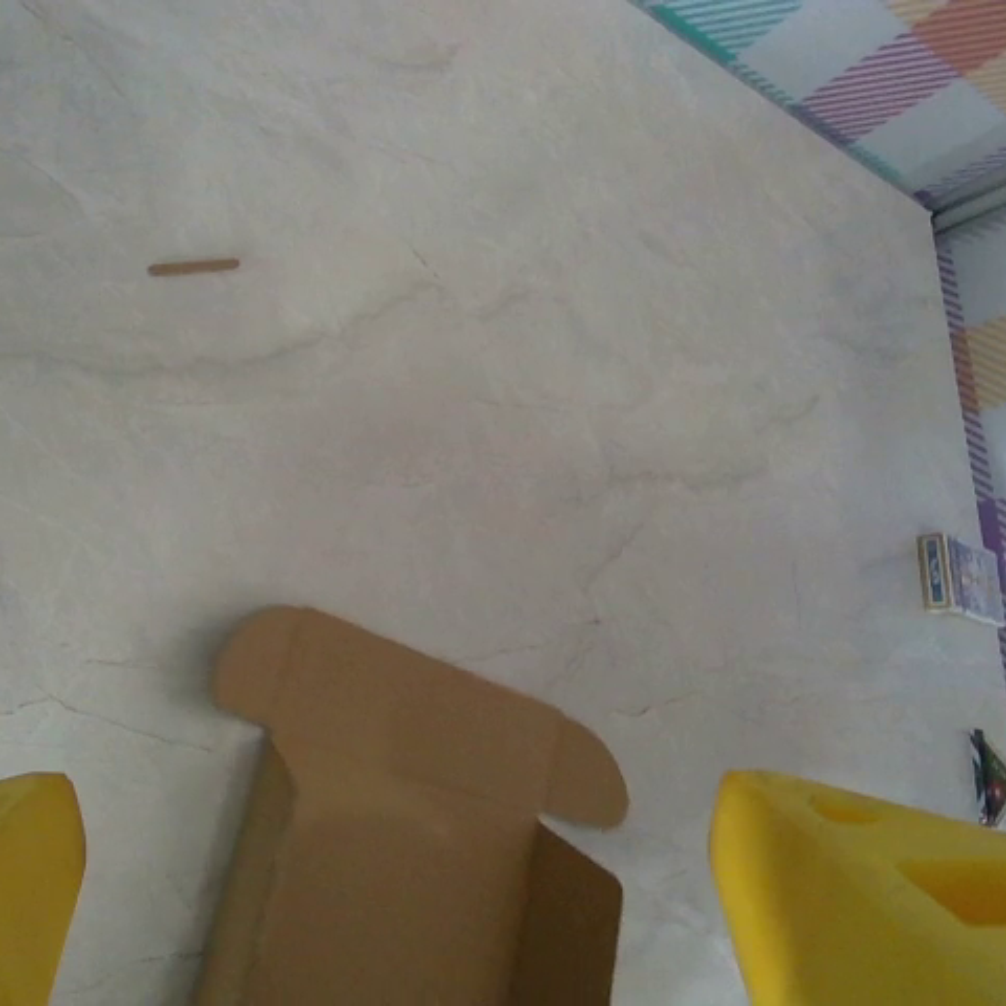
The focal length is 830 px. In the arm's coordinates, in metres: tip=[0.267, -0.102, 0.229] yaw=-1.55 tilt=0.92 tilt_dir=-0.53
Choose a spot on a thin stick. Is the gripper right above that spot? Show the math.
Thin stick: pixel (206, 263)
Going straight down, the gripper lands at: (13, 775)
Error right in the image ≈ 0.048 m
Error up in the image ≈ 0.198 m
Image right, in the arm's axes = (cos(yaw), sin(yaw)) = (cos(-1.55), sin(-1.55)) = (0.021, -1.000)
Image up, in the arm's axes = (-sin(yaw), cos(yaw)) = (1.000, 0.021)
Move = error right * image right + error up * image up = 0.048 * (0.021, -1.000) + 0.198 * (1.000, 0.021) = (0.199, -0.044) m
New position = tip + move = (0.267, -0.102) + (0.199, -0.044) = (0.466, -0.146) m
Length of the move = sqrt(0.199^2 + (-0.044)^2) = 0.204 m
Lined up (within 0.02 m)? 0.204 >= 0.02, so no
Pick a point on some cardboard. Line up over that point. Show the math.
Cardboard: pixel (397, 875)
Going straight down, the gripper lands at: (13, 775)
Error right in the image ≈ 0.143 m
Error up in the image ≈ -0.039 m
Image right, in the arm's axes = (cos(yaw), sin(yaw)) = (cos(-1.55), sin(-1.55)) = (0.021, -1.000)
Image up, in the arm's axes = (-sin(yaw), cos(yaw)) = (1.000, 0.021)
Move = error right * image right + error up * image up = 0.143 * (0.021, -1.000) + (-0.039) * (1.000, 0.021) = (-0.036, -0.144) m
New position = tip + move = (0.267, -0.102) + (-0.036, -0.144) = (0.231, -0.246) m
Length of the move = sqrt((-0.036)^2 + (-0.144)^2) = 0.148 m
Lined up before the move (within 0.02 m)? 0.148 >= 0.02, so no
